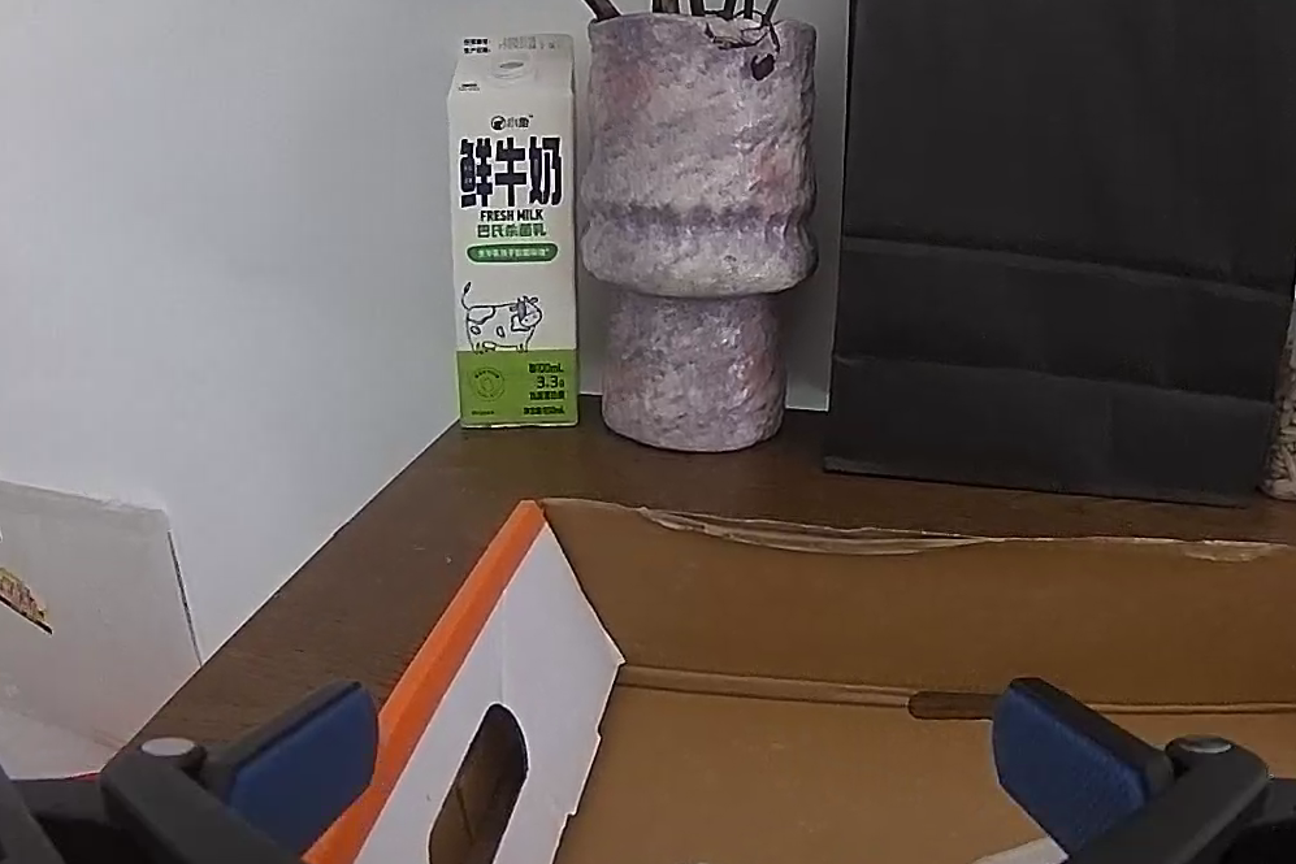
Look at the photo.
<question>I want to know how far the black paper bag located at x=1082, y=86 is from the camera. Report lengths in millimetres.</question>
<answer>452 millimeters</answer>
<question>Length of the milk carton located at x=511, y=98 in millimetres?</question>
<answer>234 millimeters</answer>
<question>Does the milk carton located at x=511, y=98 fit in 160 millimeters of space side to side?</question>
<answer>yes</answer>
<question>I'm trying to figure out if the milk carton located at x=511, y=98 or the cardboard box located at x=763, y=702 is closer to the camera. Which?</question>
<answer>the cardboard box</answer>
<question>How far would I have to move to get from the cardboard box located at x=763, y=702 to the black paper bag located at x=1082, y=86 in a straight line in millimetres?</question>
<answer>350 millimeters</answer>
